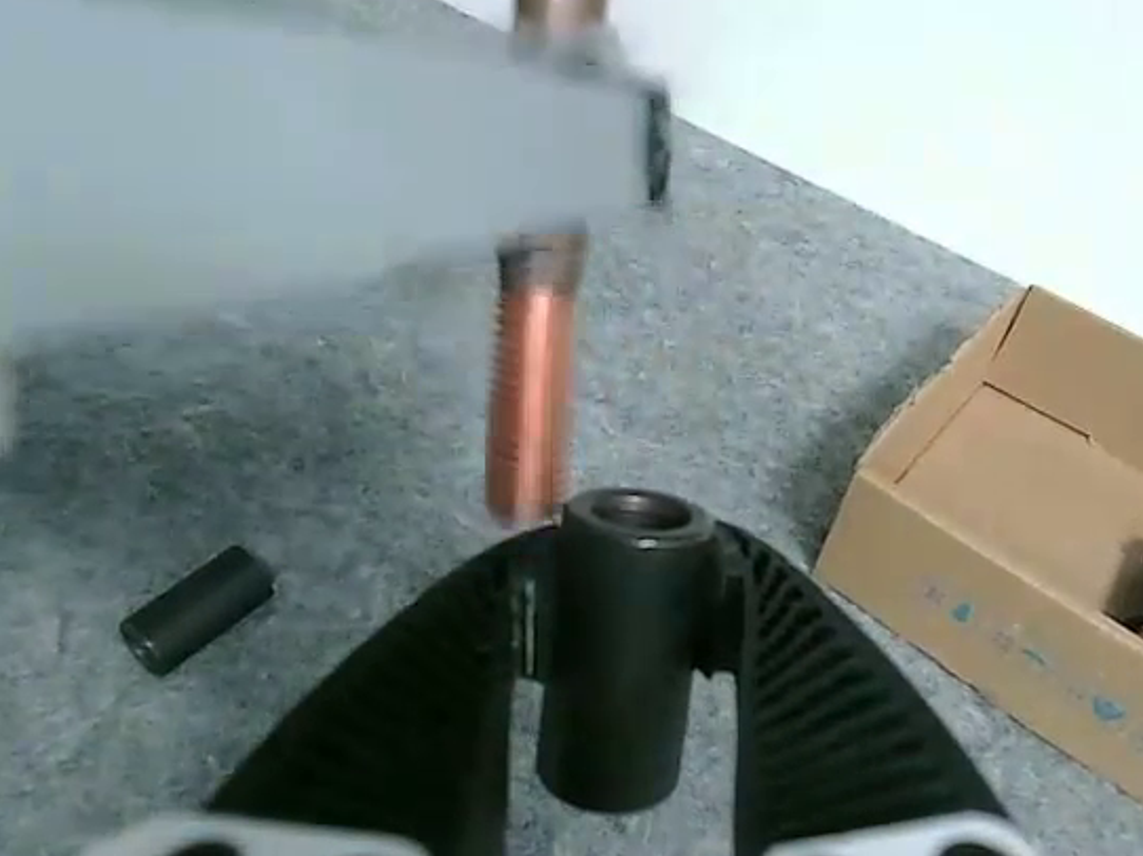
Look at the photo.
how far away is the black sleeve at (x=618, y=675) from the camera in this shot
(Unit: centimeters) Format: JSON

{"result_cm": 11.7}

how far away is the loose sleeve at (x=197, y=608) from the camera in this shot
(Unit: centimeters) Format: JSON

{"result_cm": 24.4}

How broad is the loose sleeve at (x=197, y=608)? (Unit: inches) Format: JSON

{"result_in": 0.7}

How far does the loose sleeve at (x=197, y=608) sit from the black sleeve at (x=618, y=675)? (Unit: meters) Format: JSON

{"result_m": 0.174}

